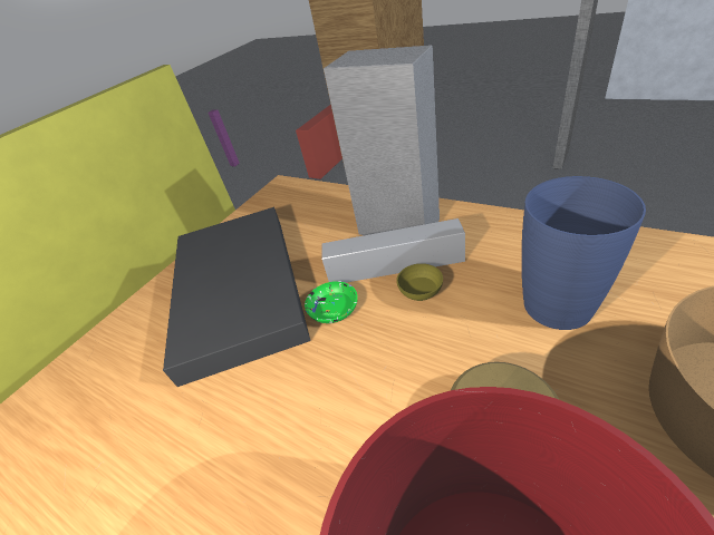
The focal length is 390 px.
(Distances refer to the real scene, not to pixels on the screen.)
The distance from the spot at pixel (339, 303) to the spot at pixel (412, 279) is 0.09 m.
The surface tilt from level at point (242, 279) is 0 degrees.
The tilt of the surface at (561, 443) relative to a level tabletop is 90 degrees.
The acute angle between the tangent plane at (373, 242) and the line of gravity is 90 degrees.
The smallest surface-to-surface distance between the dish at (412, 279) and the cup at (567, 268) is 0.08 m.
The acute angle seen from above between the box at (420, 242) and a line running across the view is 4 degrees.
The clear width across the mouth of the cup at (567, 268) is 0.08 m.
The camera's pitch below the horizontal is 41 degrees.
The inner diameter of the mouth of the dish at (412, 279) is 0.05 m.
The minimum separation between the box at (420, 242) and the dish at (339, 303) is 0.01 m.
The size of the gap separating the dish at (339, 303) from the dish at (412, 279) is 0.05 m.
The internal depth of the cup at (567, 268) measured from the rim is 0.12 m.
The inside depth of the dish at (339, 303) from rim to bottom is 0.01 m.
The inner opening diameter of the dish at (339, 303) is 0.06 m.
